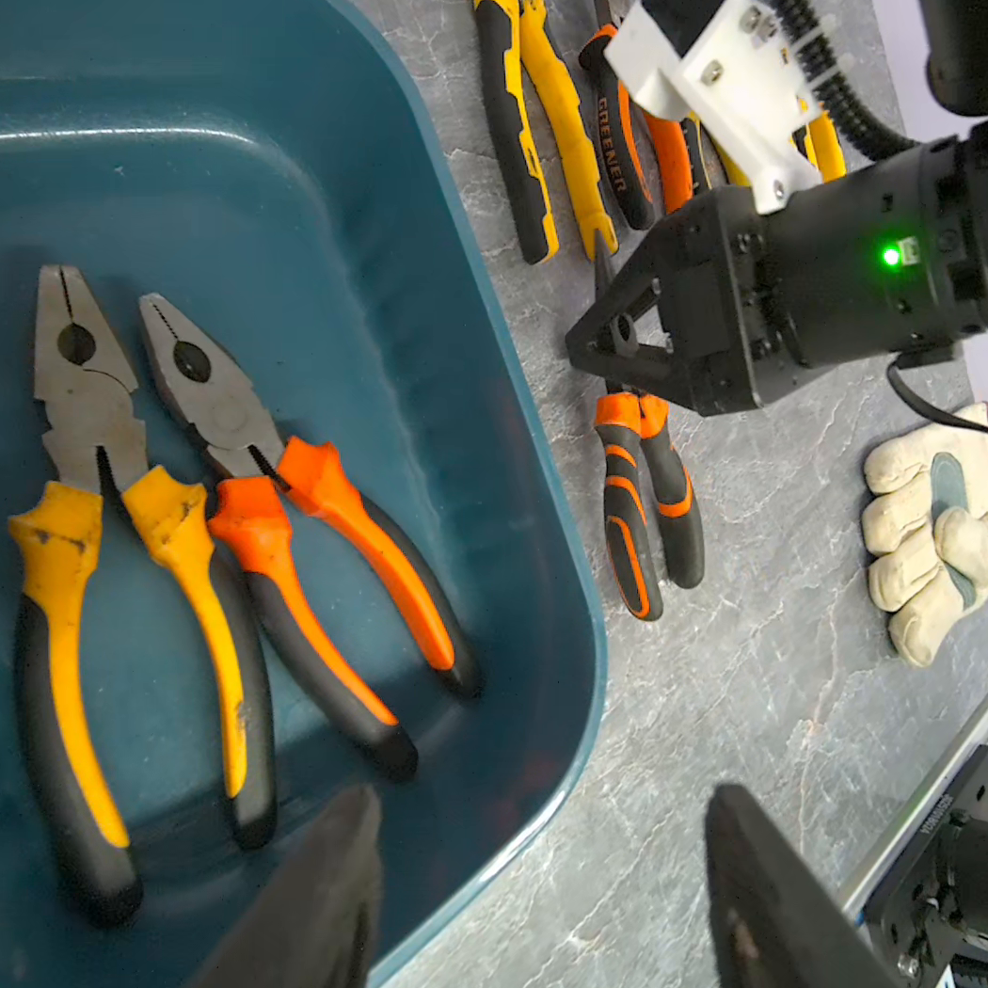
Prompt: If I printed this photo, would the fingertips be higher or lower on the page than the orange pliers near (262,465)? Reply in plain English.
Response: The fingertips are lower in the photo.

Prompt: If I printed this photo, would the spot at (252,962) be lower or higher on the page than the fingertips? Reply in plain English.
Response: In the photo, the spot at (252,962) appears lower than the fingertips.

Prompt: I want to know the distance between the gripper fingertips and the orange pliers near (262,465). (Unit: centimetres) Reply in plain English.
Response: Close to 14.7 cm.

